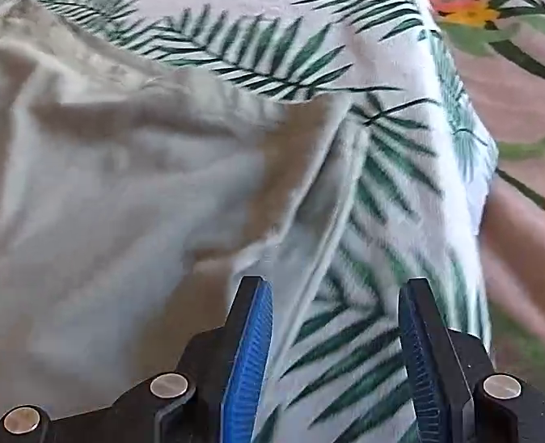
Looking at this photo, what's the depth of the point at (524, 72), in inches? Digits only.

23.2

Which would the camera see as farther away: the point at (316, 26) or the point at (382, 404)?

point at (316, 26)

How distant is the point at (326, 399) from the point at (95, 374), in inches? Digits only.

2.3

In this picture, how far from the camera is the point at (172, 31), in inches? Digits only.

8.8

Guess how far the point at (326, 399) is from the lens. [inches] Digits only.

4.7

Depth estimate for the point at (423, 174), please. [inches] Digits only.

6.1

